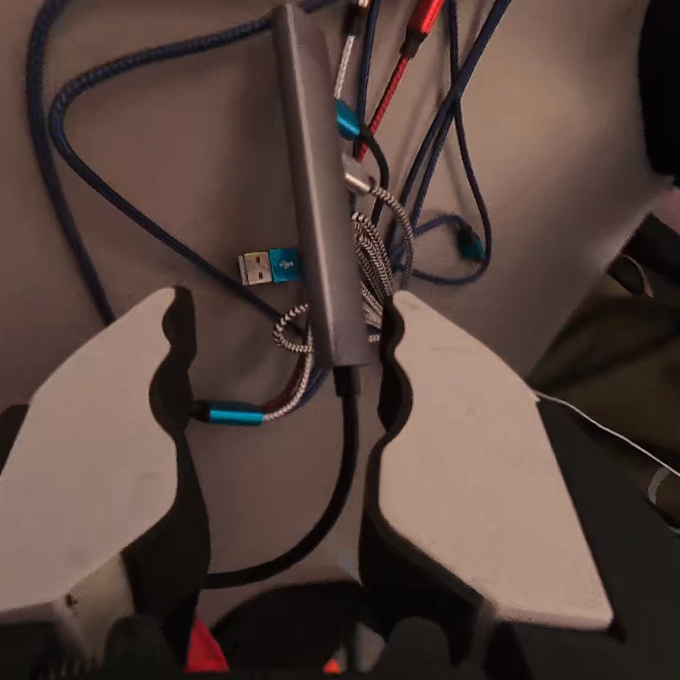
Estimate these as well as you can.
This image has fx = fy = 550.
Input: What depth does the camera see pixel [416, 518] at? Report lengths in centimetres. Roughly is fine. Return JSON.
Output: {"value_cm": 7}
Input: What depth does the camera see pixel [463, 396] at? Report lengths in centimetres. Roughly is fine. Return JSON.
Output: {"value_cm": 10}
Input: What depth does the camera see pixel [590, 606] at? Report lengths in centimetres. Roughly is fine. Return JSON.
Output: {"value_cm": 7}
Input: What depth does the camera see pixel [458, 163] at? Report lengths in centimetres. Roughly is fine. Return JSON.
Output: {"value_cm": 27}
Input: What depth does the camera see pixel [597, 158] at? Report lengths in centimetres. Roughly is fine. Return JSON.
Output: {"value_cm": 36}
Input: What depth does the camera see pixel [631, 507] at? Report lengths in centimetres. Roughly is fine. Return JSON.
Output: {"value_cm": 8}
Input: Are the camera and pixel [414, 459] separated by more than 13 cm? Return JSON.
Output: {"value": false}
